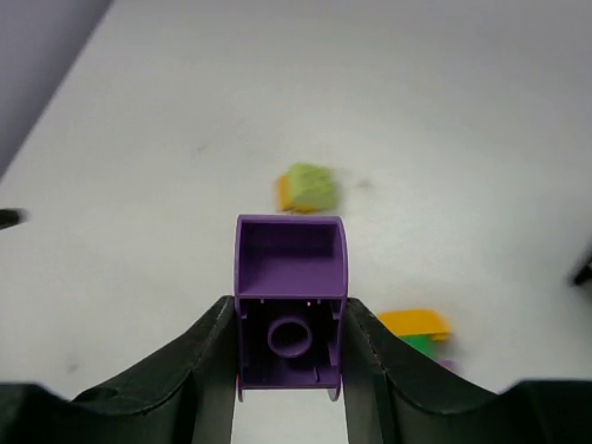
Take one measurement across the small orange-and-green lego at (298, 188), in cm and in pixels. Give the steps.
Real size ≈ 5.3 cm
Endpoints: (276, 188), (335, 188)
Size in pixels = 335 - 276 = 59 px
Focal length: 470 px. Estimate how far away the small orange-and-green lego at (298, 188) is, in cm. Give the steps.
Distance from the camera = focal length × real size / size in pixels = 470 × 5.3 / 59 = 42.2 cm
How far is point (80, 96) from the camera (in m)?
0.62
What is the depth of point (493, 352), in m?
0.35
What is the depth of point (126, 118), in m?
0.57
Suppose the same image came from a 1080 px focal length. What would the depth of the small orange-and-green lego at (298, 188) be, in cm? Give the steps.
Distance from the camera = focal length × real size / size in pixels = 1080 × 5.3 / 59 = 97.0 cm
